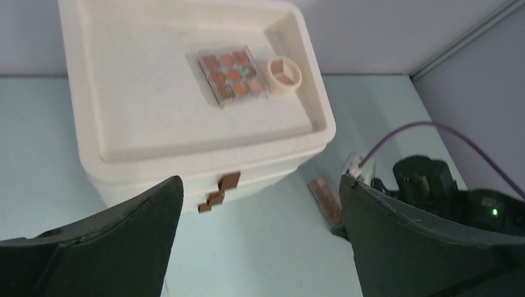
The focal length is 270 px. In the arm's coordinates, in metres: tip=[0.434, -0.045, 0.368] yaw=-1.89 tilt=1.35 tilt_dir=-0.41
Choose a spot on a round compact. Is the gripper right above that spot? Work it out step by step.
Round compact: at (283, 75)
Where the gripper would land: (189, 246)
Offset right in the image: about 0.065 m
Offset up in the image: about 0.176 m
Image right, in the arm's axes = (cos(yaw), sin(yaw)) = (cos(-1.89), sin(-1.89)) = (-0.314, -0.949)
Image up, in the arm's axes = (-sin(yaw), cos(yaw)) = (0.949, -0.314)
Move = offset right * image right + offset up * image up = 0.065 * (-0.314, -0.949) + 0.176 * (0.949, -0.314) = (0.147, -0.117) m
New position = tip + move = (0.434, -0.045) + (0.147, -0.117) = (0.581, -0.162) m
Length of the move = sqrt(0.147^2 + (-0.117)^2) = 0.188 m
Lined up (within 0.02 m)? 0.188 >= 0.02, so no
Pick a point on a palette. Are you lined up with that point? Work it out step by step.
Palette: at (234, 77)
Where the gripper would land: (189, 246)
Offset right in the image: about 0.005 m
Offset up in the image: about 0.162 m
Image right, in the arm's axes = (cos(yaw), sin(yaw)) = (cos(-1.89), sin(-1.89)) = (-0.314, -0.949)
Image up, in the arm's axes = (-sin(yaw), cos(yaw)) = (0.949, -0.314)
Move = offset right * image right + offset up * image up = 0.005 * (-0.314, -0.949) + 0.162 * (0.949, -0.314) = (0.152, -0.056) m
New position = tip + move = (0.434, -0.045) + (0.152, -0.056) = (0.586, -0.101) m
Length of the move = sqrt(0.152^2 + (-0.056)^2) = 0.162 m
Lined up (within 0.02 m)? 0.162 >= 0.02, so no
